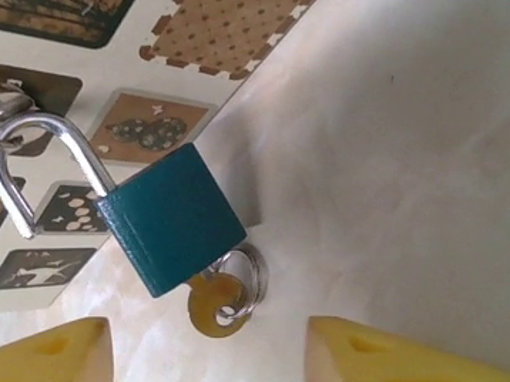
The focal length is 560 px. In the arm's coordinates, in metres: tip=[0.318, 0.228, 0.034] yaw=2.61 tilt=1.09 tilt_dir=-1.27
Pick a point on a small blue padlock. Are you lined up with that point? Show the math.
Small blue padlock: pixel (170, 215)
Going straight down, the gripper lands at: (319, 329)
Error right in the picture ≈ -0.021 m
Error up in the picture ≈ 0.021 m
Picture right, in the arm's axes = (cos(yaw), sin(yaw)) = (cos(2.61), sin(2.61)) = (-0.862, 0.507)
Picture up, in the arm's axes = (-sin(yaw), cos(yaw)) = (-0.507, -0.862)
Move = error right × picture right + error up × picture up = -0.021 × (-0.862, 0.507) + 0.021 × (-0.507, -0.862) = (0.007, -0.029) m
New position = tip + move = (0.318, 0.228) + (0.007, -0.029) = (0.325, 0.199) m
Distance to move = √(0.007² + (-0.029)²) = 0.030 m
Lined up (within 0.02 m)? 0.030 ≥ 0.02, so no
